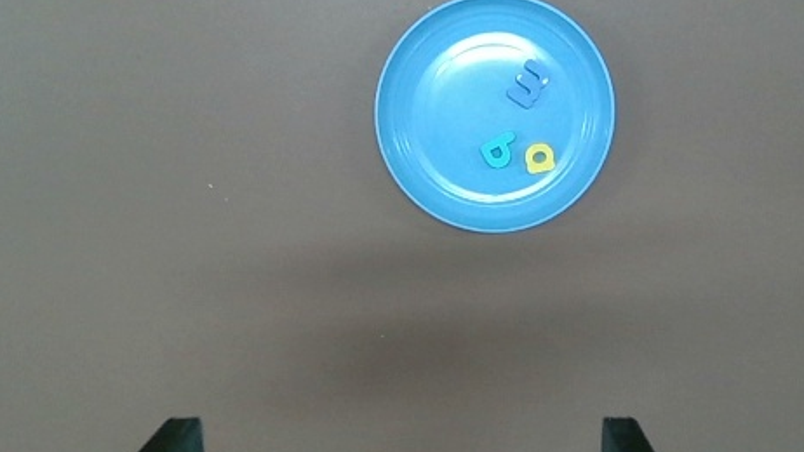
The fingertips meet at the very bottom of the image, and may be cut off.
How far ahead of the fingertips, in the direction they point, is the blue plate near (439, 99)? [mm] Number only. 416
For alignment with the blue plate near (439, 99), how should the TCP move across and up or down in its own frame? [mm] right 3; up 92
